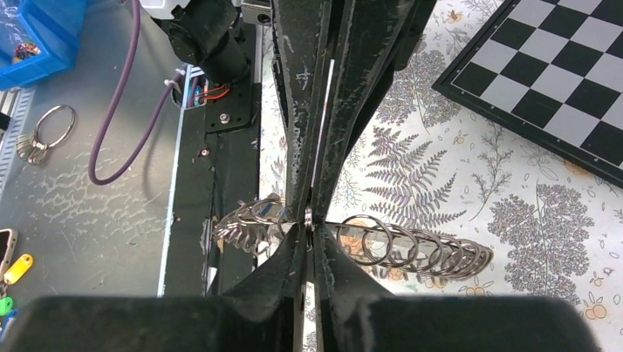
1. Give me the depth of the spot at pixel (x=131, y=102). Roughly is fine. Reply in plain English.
The camera is 24 in from the spot at pixel (x=131, y=102).
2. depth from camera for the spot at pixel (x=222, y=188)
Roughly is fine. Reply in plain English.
Somewhere near 19 in.
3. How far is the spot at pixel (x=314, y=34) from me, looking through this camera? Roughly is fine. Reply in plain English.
The depth is 5 in.
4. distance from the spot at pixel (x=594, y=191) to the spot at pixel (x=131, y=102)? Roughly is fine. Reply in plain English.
~25 in
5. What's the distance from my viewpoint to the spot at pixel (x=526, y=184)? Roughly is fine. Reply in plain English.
Approximately 15 in.
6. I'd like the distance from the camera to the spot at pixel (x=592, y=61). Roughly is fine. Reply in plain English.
Somewhere near 15 in.
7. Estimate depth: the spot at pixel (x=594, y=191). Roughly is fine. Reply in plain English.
14 in, roughly.
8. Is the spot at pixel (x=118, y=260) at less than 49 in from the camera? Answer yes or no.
yes
